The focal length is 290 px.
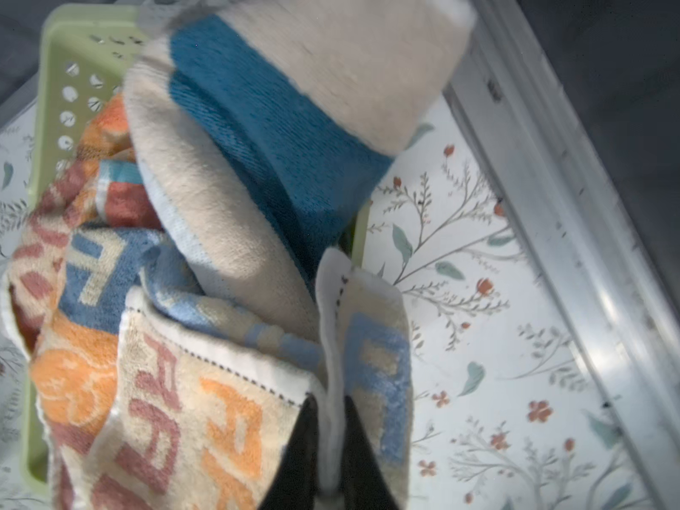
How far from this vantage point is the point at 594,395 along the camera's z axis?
0.691 ft

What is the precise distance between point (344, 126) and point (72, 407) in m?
0.227

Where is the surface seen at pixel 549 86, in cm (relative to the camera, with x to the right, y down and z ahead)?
(16.9, -12.7, 23.4)

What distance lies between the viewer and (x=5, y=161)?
27.4 centimetres

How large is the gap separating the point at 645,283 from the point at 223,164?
0.329m

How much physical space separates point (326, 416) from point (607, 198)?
11.29 inches

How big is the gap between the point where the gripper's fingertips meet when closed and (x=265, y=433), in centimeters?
4.1

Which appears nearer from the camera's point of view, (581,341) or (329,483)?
(329,483)

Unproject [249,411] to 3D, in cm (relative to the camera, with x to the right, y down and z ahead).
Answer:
(-3.9, 6.2, 12.2)

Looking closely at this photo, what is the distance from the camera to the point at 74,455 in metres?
0.168

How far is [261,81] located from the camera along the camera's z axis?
0.386 feet

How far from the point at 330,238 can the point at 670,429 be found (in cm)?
28.5

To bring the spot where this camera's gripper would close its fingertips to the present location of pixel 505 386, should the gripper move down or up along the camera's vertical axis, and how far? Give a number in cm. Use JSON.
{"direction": "down", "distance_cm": 4.3}

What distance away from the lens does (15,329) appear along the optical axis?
6.55 inches

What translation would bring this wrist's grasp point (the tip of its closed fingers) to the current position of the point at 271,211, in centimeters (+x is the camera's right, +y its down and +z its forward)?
(-3.1, -6.9, 4.9)

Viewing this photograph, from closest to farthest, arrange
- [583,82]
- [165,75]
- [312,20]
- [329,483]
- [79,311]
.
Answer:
[329,483] < [312,20] < [165,75] < [79,311] < [583,82]

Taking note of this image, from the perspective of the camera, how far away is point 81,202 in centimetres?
17.3

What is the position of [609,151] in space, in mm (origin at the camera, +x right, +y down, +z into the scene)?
(205, -74, 224)

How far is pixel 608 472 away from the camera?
0.700 ft

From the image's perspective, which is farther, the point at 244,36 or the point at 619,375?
the point at 619,375

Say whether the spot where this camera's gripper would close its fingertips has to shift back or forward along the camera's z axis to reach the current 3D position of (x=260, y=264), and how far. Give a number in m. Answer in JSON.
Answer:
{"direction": "forward", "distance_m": 0.037}

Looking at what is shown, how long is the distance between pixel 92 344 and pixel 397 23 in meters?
0.222

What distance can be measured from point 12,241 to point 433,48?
16.39 inches

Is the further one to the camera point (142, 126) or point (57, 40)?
point (57, 40)

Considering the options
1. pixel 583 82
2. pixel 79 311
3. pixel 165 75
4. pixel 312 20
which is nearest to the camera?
pixel 312 20

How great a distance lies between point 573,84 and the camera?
223 millimetres

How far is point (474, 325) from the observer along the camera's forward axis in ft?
0.720
